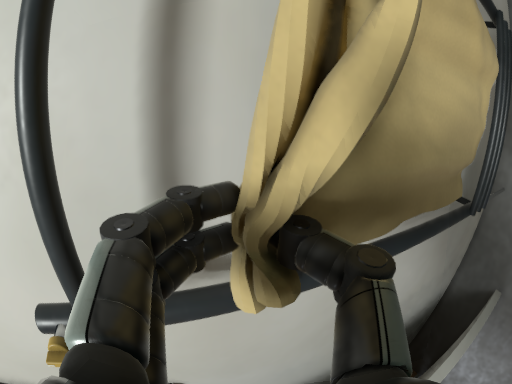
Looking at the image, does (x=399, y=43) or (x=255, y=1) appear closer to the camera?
(x=399, y=43)

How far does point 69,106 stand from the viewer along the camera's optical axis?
17.0 cm

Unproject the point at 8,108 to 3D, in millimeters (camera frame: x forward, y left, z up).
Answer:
(139, 234, 79)

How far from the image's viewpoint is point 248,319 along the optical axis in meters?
0.37

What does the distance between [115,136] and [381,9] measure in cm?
22.2

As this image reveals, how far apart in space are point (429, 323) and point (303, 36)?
1672 mm

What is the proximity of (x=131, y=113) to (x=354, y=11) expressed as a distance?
20.8cm

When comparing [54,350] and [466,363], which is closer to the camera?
[54,350]

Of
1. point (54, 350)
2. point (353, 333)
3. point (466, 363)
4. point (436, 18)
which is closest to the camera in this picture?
point (353, 333)

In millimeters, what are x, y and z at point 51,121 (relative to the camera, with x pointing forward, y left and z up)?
(166, 189, 65)

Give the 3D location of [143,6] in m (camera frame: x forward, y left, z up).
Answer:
(0.162, 0.101, 0.167)

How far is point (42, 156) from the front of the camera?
102 mm

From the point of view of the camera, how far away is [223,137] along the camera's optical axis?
24.3cm

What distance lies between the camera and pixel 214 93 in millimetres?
222

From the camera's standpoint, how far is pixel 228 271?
1.020ft

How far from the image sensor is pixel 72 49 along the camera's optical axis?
0.15 m

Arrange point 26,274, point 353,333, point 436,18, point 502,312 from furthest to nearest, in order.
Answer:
point 502,312 > point 26,274 > point 436,18 > point 353,333

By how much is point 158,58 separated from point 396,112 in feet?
0.71

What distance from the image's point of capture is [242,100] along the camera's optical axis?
236 millimetres

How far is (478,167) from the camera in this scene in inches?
23.53

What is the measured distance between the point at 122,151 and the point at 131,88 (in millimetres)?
59

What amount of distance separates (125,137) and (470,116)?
39.2cm
